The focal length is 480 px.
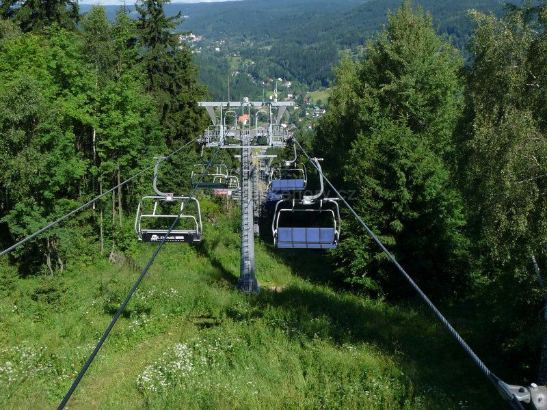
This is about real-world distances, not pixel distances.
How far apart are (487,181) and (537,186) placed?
1.09 m

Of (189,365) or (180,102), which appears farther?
(180,102)

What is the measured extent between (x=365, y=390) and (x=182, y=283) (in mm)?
9504

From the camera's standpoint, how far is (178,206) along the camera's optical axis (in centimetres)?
2373

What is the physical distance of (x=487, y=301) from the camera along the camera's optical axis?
1283 centimetres

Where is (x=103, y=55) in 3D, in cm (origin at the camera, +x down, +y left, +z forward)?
(-638, 726, 2030)

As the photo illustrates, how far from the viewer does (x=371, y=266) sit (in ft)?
60.2

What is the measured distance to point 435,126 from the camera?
22.8 metres

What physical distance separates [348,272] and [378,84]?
1144cm

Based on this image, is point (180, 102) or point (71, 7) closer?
point (71, 7)

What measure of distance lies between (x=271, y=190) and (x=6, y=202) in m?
10.1

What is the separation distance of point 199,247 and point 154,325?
10.6 m

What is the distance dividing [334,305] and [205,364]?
19.8ft

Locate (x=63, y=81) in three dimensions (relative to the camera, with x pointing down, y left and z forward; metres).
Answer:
(-4.81, 8.17, 18.52)

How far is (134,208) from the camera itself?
79.9ft

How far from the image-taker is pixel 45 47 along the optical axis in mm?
19516

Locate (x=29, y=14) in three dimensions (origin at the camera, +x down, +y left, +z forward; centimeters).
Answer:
(-939, 1201, 2334)

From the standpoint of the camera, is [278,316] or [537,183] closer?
[537,183]

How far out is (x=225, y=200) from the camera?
3578 cm

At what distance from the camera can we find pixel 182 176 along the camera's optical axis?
27672 millimetres

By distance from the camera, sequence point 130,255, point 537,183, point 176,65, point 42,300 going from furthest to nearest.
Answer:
point 176,65, point 130,255, point 42,300, point 537,183

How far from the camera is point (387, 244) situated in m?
17.9

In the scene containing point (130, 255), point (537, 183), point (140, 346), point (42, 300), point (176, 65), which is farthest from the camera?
point (176, 65)
